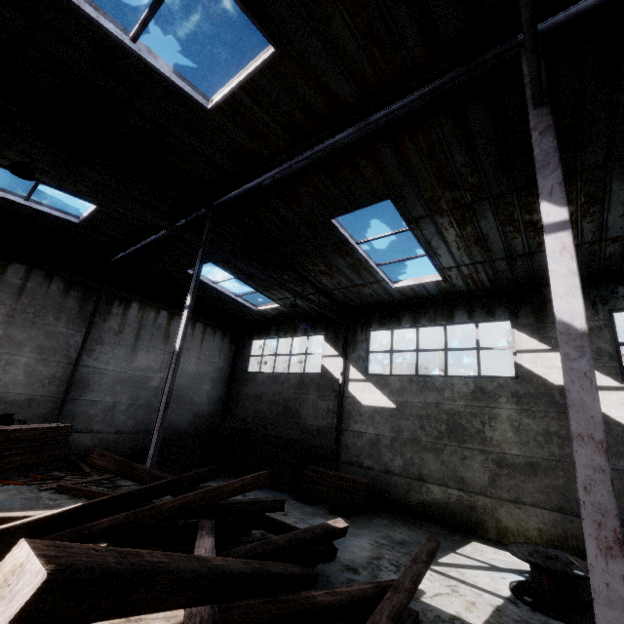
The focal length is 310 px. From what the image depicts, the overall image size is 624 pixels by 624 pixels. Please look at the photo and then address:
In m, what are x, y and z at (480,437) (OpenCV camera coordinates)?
(5.53, 4.12, 10.26)

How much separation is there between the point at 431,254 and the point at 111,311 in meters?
13.9

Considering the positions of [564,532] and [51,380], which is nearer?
[564,532]

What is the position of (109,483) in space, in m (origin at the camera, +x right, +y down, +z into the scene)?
(-6.79, 5.75, 10.48)

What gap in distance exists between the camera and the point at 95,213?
1042cm

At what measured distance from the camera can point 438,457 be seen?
35.5 ft

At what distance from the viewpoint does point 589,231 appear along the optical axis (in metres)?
7.95

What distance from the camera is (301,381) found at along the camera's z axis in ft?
51.3

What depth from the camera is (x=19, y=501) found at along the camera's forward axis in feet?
26.6

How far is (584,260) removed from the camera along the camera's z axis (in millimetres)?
8977

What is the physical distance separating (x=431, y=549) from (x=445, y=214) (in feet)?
24.5

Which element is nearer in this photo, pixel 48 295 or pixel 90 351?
pixel 48 295

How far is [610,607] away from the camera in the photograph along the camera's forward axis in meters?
2.54

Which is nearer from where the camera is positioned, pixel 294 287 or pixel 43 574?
pixel 43 574

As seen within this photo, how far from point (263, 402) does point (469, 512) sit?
10.4 metres

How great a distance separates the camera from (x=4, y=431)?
6109 mm

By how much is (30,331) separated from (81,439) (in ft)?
15.7

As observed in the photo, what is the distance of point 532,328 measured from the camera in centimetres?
1029

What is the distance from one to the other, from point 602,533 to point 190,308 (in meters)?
8.43

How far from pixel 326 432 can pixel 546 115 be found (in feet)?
42.1

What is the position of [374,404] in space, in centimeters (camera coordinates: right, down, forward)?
(259, 380, 1287)

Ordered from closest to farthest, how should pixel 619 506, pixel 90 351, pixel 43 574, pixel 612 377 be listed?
pixel 43 574 < pixel 619 506 < pixel 612 377 < pixel 90 351

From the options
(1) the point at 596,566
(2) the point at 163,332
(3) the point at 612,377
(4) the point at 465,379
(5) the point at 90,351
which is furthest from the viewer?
(2) the point at 163,332
